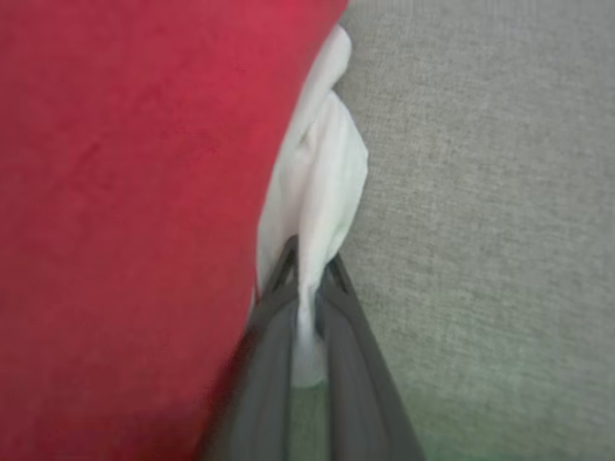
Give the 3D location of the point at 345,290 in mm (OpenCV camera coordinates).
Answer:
(10, 15, 79)

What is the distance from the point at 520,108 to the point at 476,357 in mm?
88

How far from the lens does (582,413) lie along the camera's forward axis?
8.3 centimetres

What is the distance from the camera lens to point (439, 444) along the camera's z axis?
0.277ft

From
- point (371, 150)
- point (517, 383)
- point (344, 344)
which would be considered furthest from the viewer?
point (371, 150)

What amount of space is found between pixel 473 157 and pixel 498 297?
47 mm

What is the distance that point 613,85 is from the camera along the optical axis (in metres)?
0.11

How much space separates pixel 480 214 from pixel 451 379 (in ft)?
0.17

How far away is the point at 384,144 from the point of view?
4.31 inches

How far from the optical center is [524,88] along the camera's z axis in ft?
0.37

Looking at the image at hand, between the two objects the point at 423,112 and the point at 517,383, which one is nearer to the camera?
the point at 517,383

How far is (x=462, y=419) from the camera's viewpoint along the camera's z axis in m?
0.09

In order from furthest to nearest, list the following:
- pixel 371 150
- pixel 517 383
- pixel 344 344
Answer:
pixel 371 150, pixel 517 383, pixel 344 344

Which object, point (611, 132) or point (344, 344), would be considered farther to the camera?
point (611, 132)

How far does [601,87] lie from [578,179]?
44mm

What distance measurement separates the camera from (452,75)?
11.6 centimetres

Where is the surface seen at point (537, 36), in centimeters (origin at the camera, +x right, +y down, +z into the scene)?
(9.3, -7.8, 12.0)

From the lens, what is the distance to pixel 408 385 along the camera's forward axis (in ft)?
0.29

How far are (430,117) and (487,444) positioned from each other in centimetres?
10.3

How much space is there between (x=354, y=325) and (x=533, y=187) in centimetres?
8.0

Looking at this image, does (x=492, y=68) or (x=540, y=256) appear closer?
(x=540, y=256)

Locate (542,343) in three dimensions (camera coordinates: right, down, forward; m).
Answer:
(0.068, 0.033, 0.089)

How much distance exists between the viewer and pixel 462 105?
0.11 meters
